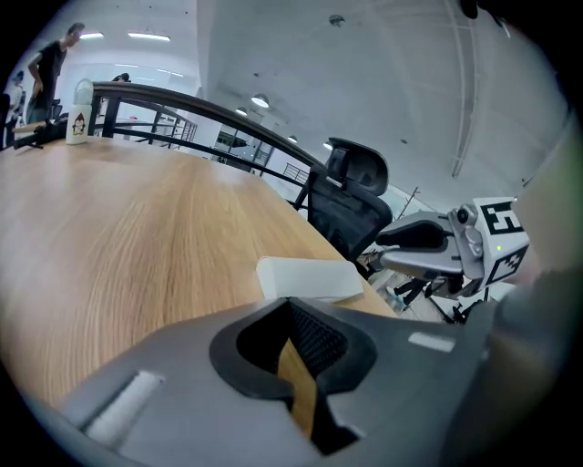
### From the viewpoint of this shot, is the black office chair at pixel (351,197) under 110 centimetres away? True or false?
True

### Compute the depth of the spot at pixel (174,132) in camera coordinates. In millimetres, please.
2000 millimetres

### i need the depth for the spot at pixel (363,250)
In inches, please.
21 inches

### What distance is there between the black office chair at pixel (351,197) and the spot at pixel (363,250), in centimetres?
23 centimetres

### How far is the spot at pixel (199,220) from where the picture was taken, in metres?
0.18 metres

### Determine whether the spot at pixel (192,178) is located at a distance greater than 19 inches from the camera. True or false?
False

